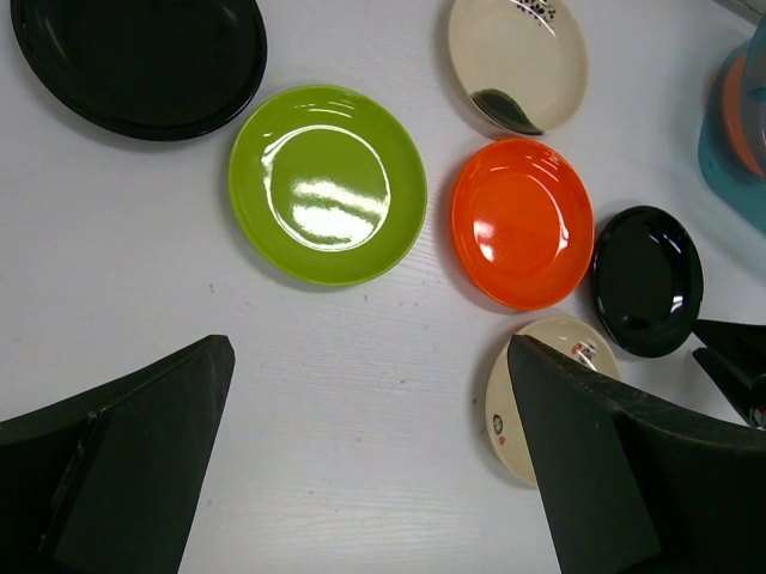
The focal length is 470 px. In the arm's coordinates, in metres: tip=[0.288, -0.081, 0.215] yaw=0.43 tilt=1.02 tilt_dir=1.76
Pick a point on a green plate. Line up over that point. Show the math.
Green plate: at (327, 183)
Going straight down, the gripper lands at: (278, 340)
Offset right in the image ~ 0.034 m
Offset up in the image ~ 0.118 m
Image right, in the arm's axes = (cos(yaw), sin(yaw)) = (cos(0.43), sin(0.43)) = (0.909, 0.417)
Image up, in the arm's axes = (-sin(yaw), cos(yaw)) = (-0.417, 0.909)
Move = offset right * image right + offset up * image up = 0.034 * (0.909, 0.417) + 0.118 * (-0.417, 0.909) = (-0.018, 0.121) m
Target = tip + move = (0.288, -0.081) + (-0.018, 0.121) = (0.270, 0.040) m
Length of the move = sqrt((-0.018)**2 + 0.121**2) = 0.122 m
Already lined up (within 0.02 m)? 0.122 >= 0.02, so no
